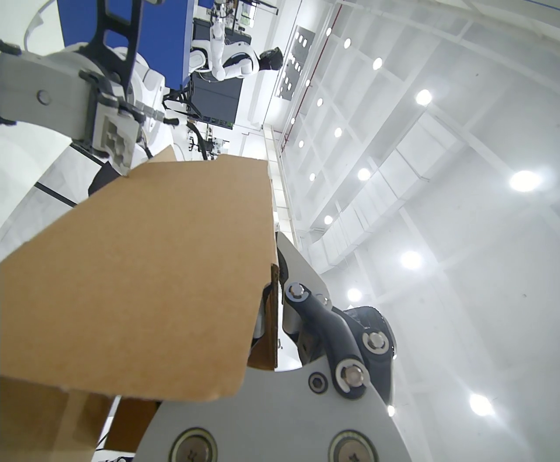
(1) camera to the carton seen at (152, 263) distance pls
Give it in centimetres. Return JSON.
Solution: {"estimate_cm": 7.9}
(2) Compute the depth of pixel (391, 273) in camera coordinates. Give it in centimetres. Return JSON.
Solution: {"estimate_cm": 422.6}
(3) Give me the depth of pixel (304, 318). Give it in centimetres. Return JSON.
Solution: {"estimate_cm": 8.0}
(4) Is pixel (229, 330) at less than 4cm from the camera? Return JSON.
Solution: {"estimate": false}
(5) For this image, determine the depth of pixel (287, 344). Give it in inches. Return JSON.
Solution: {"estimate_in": 18.1}
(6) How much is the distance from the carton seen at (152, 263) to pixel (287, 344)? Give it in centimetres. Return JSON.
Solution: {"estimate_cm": 45.0}
